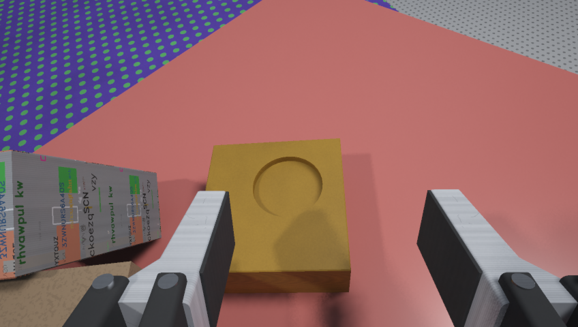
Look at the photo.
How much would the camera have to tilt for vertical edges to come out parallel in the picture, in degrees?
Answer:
about 54°
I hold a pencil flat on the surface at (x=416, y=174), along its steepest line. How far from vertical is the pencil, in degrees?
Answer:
about 90°
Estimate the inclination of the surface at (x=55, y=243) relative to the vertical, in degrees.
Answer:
about 0°
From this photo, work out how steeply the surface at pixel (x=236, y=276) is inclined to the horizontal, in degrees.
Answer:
about 90°
